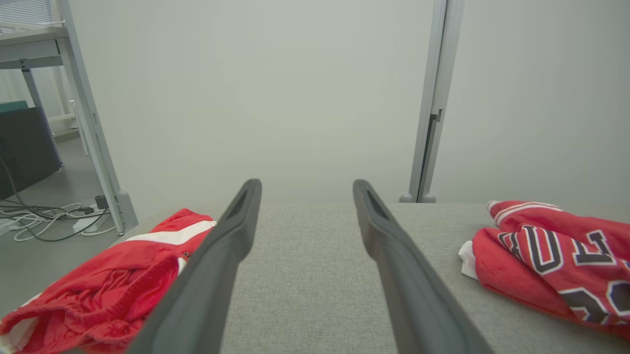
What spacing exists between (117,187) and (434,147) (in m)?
1.048

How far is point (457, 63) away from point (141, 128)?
925 mm

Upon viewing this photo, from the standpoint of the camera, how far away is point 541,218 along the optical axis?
259 mm

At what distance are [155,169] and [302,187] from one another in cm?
48.9

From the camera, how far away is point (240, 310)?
0.249 metres

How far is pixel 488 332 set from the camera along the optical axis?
217mm

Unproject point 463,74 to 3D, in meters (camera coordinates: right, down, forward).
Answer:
(0.386, -0.253, 0.616)

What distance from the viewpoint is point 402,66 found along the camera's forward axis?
0.620 metres

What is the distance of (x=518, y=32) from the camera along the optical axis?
56.8cm

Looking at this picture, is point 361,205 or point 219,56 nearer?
point 361,205

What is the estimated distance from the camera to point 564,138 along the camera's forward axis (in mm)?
651

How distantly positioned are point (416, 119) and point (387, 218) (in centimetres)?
65.7

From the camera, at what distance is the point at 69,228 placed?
1020mm

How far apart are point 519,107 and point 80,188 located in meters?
2.097

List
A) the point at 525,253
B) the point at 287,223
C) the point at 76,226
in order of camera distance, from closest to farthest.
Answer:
the point at 525,253
the point at 287,223
the point at 76,226

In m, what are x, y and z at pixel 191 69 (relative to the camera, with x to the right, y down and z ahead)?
(-0.342, -0.283, 0.655)

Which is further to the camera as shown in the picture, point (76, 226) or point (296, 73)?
point (76, 226)

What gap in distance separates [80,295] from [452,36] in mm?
821

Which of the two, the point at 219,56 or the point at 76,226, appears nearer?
the point at 219,56

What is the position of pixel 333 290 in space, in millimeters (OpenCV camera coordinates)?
(21, 134, 268)

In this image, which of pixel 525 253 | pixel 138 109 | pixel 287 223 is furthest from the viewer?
pixel 138 109

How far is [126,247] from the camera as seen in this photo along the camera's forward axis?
0.278 m

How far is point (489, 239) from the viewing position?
28.2 centimetres
